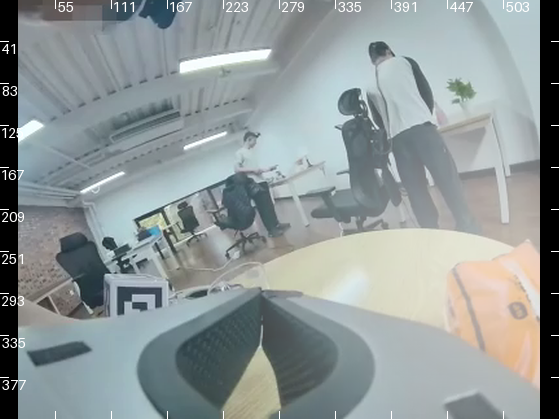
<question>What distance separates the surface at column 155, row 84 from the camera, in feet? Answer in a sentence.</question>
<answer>Measured from the camera, the surface at column 155, row 84 is 7.3 ft away.</answer>
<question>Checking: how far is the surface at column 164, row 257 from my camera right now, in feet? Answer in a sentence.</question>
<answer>The estimated depth of the surface at column 164, row 257 from the camera is 15.0 ft.</answer>
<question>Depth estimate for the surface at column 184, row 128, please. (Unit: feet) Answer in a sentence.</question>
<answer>Looking through the camera, the surface at column 184, row 128 is about 13.4 ft away.</answer>
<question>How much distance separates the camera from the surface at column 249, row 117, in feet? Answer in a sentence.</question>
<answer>The z-distance from the camera to the surface at column 249, row 117 is 16.4 ft.</answer>
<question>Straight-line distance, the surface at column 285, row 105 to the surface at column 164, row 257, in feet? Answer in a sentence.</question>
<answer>The direct distance between the surface at column 285, row 105 and the surface at column 164, row 257 works out to 15.4 ft.</answer>
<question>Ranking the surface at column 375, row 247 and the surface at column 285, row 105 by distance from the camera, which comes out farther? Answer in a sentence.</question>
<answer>Depth comparison of the surface at column 375, row 247 and the surface at column 285, row 105: the farther is the surface at column 285, row 105.</answer>
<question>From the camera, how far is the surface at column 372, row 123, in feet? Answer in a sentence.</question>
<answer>The surface at column 372, row 123 sits 4.1 ft from the camera.</answer>
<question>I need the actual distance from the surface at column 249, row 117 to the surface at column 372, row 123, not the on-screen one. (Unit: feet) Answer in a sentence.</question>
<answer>The direct distance between the surface at column 249, row 117 and the surface at column 372, row 123 works out to 14.6 ft.</answer>
